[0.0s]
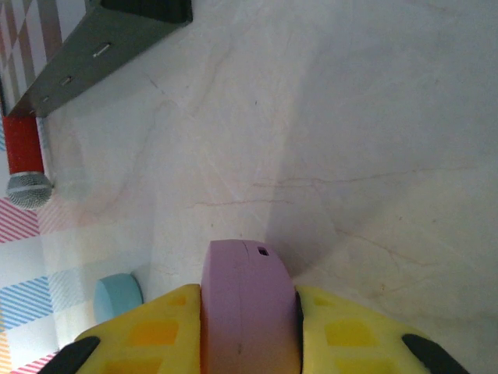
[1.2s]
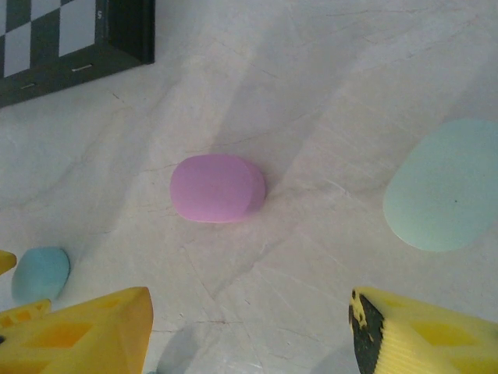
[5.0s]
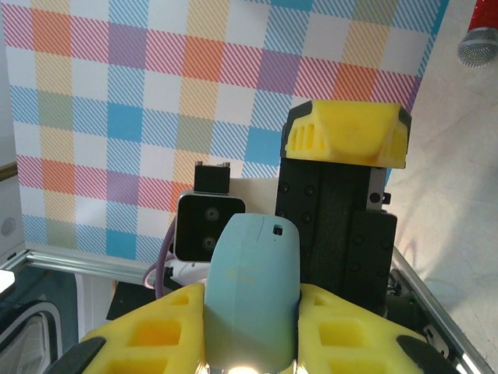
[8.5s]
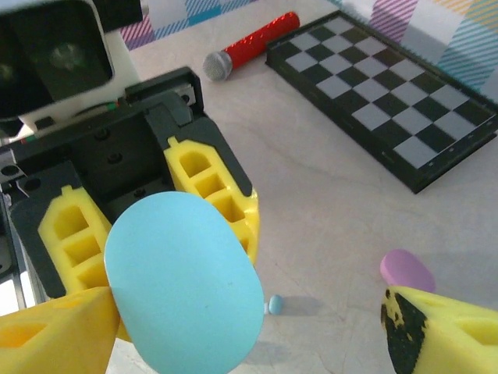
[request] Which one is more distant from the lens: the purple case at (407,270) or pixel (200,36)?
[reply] pixel (200,36)
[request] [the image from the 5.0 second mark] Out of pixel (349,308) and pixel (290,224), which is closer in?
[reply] pixel (349,308)
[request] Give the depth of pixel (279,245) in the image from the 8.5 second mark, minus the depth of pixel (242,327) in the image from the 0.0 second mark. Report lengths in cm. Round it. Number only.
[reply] 32
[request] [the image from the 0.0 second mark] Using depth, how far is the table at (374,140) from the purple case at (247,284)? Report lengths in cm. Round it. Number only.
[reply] 5
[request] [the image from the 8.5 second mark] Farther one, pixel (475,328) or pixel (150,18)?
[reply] pixel (150,18)
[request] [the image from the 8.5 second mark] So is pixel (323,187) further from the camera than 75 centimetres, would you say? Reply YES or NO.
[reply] NO
